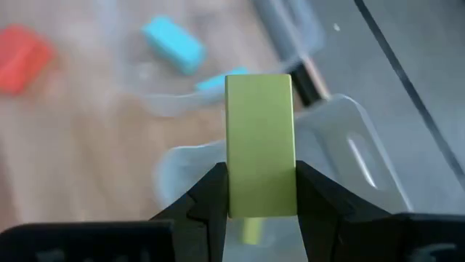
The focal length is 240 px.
[request] How broad is the lime green bar seen at (259, 93)?
[reply] Maybe 28 millimetres.
[request] Please estimate the real-world length of the lime green bar seen at (259, 93), taking its longest visible dimension.
[reply] Roughly 60 millimetres at its longest.
[request] Which is more close to camera, the lime green bar seen at (259, 93) or the light blue block seen at (215, 81)?
[reply] Should be the lime green bar.
